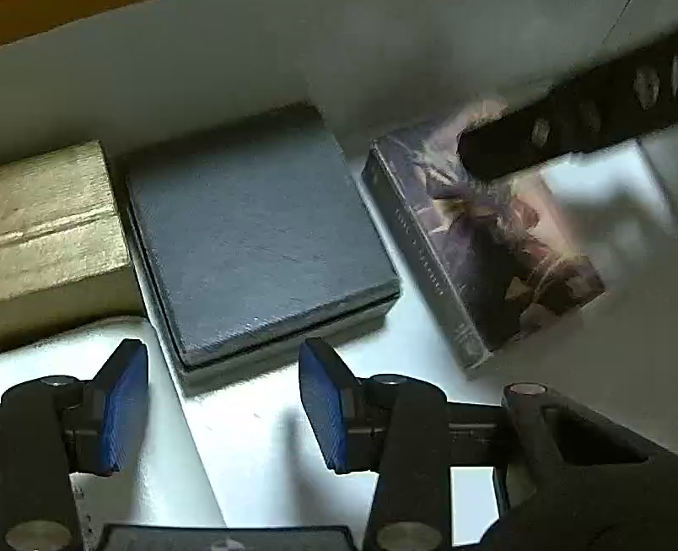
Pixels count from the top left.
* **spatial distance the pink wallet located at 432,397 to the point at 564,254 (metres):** Not in frame
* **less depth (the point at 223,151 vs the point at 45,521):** point at 45,521
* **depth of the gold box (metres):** 0.150
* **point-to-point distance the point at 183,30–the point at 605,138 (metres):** 0.110
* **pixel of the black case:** 257,231
